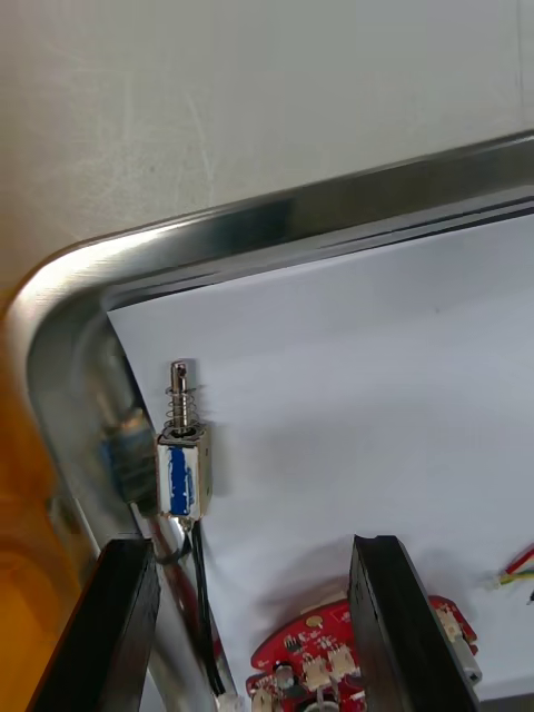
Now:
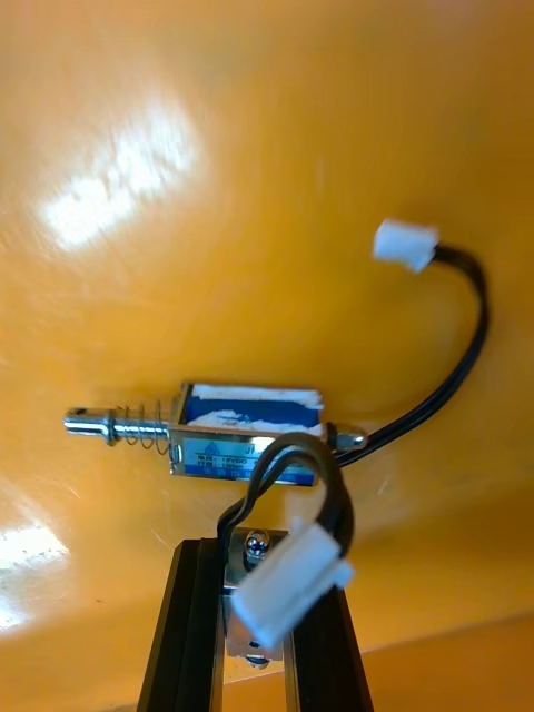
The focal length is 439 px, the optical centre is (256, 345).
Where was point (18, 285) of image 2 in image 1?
out of view
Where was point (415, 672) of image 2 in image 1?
out of view
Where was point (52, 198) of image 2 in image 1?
out of view
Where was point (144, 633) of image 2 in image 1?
out of view
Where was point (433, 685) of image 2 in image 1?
out of view
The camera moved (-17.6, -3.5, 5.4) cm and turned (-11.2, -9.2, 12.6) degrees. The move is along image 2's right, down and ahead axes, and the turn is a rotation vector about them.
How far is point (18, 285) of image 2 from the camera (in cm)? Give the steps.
Match in image 1: out of view, so can't triangulate
Estimated depth ≈ 8.7 cm
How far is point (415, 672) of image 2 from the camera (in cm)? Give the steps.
Match in image 1: out of view, so can't triangulate
Estimated depth ≈ 13.6 cm
